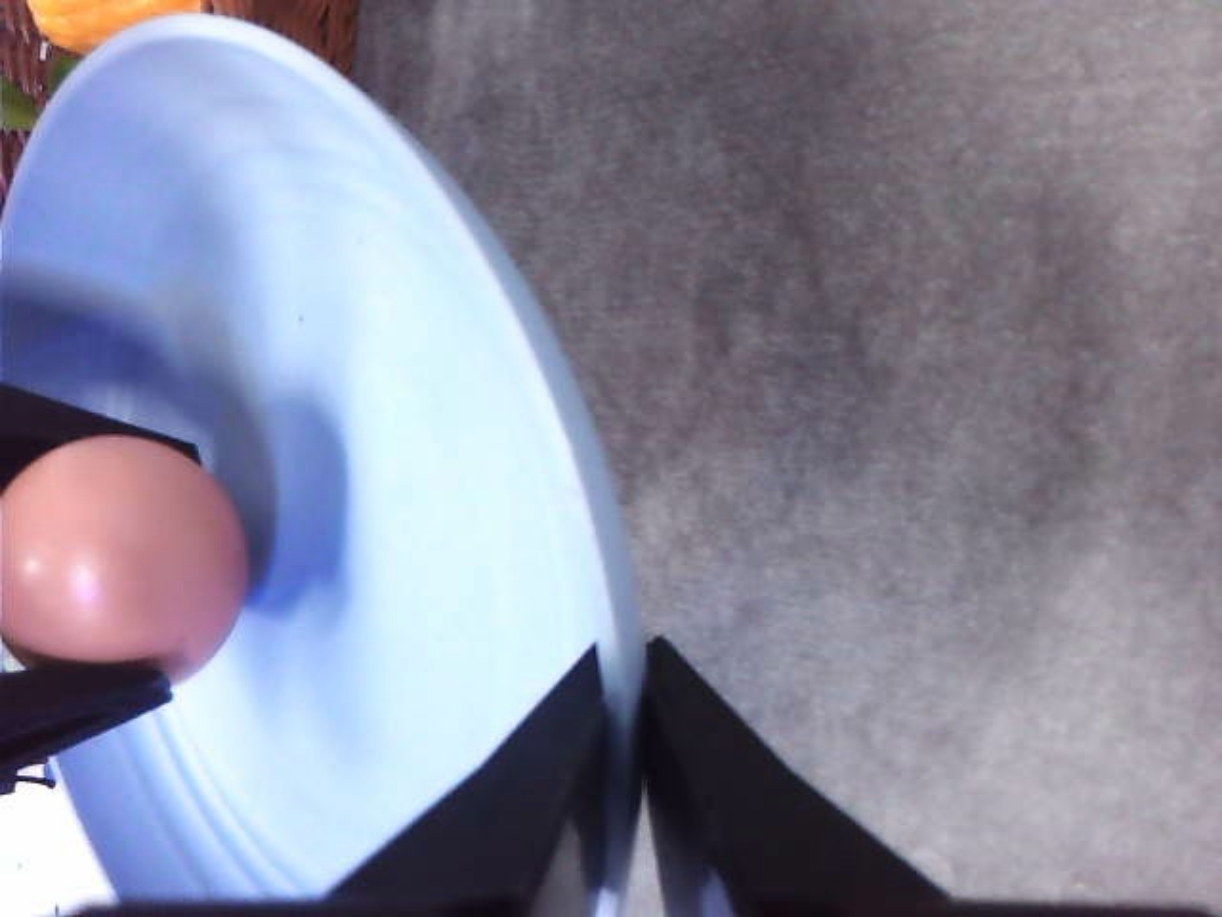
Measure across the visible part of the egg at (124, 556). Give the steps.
Actual span ~ 4.2 cm
Opposite edges: (124, 436), (124, 660)
Span in pixels = 660 - 436 = 224 px
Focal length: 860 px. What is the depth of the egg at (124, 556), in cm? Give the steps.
Depth = focal length * actual span / span in pixels = 860 * 4.2 / 224 = 16.1 cm
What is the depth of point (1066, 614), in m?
0.17
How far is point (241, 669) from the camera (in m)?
0.20
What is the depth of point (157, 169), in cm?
16.7
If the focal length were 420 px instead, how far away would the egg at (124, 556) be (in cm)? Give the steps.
Depth = focal length * actual span / span in pixels = 420 * 4.2 / 224 = 7.9 cm
